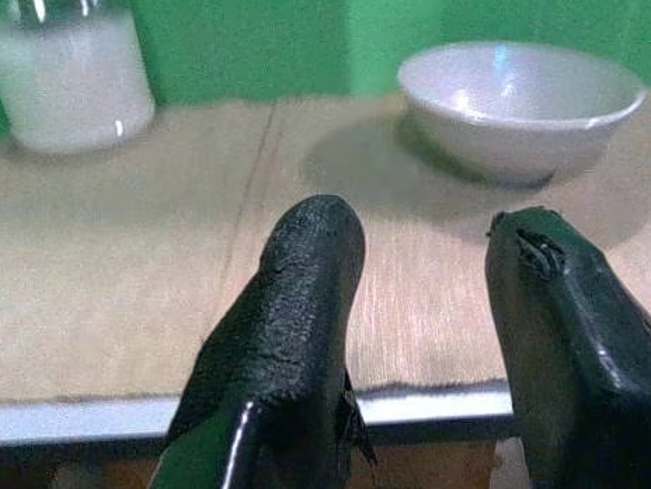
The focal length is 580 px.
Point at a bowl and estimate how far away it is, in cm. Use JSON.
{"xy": [519, 106], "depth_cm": 44.4}
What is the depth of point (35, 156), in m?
0.432
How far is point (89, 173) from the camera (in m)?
0.413
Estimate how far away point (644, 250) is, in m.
0.337
